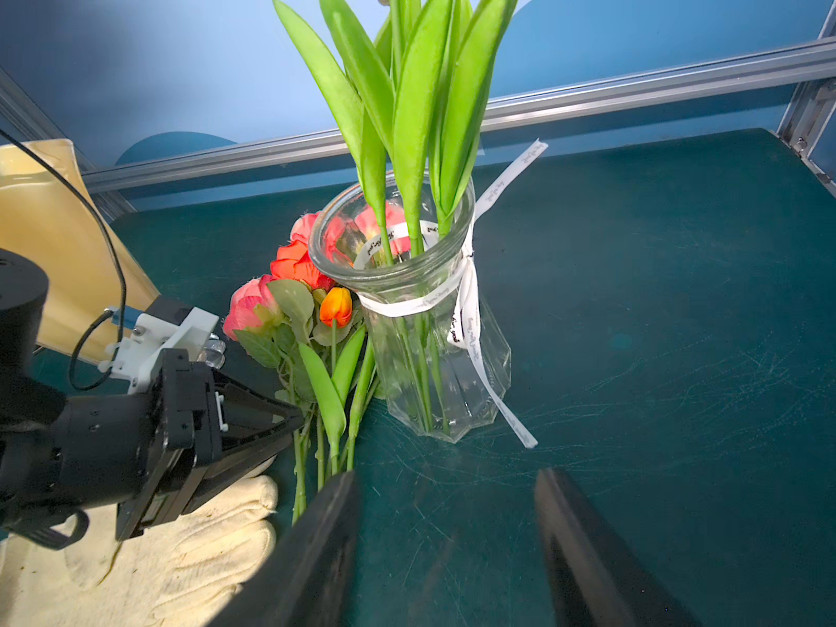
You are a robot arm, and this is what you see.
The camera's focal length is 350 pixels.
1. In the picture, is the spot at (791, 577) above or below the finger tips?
below
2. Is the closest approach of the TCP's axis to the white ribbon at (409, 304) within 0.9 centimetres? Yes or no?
no
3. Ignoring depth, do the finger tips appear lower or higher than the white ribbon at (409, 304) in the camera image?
lower
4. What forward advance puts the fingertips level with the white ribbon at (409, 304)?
11.3 centimetres
